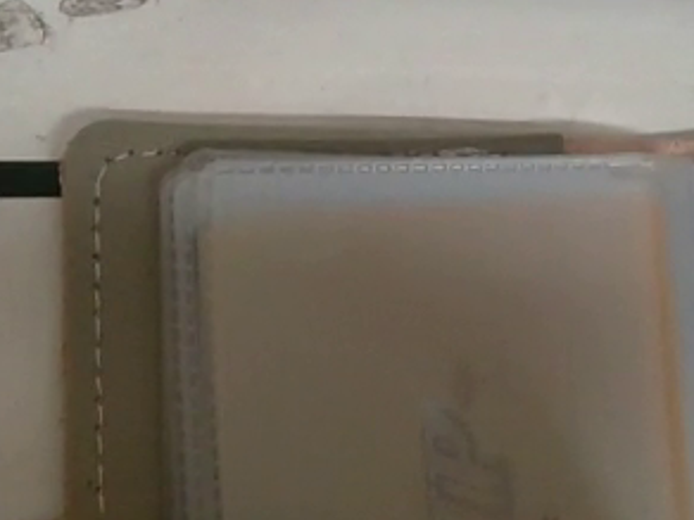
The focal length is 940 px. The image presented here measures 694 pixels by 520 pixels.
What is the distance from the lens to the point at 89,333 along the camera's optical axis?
10.2 cm

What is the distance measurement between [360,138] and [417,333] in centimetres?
2.6

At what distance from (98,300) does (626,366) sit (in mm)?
59

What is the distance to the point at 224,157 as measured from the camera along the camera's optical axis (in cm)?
10.2

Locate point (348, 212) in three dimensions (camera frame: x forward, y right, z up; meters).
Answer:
(0.101, 0.000, 0.005)

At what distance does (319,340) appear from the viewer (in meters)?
0.099

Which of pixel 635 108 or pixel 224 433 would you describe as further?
pixel 635 108

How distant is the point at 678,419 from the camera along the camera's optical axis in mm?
107

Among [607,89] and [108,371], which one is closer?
[108,371]

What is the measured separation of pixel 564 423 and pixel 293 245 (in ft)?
0.118

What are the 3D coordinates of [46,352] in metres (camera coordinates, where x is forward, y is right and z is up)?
(0.102, -0.031, -0.010)

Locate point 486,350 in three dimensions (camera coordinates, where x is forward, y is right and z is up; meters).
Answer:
(0.102, 0.015, -0.010)

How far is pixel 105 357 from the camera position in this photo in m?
0.101

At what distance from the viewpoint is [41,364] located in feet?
0.333

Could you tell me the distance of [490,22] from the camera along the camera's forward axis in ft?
0.386

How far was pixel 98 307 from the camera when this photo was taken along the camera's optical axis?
10.2cm

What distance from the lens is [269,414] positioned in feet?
0.322

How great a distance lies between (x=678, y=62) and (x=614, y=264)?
0.118 feet

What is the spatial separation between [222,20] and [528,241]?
0.043m
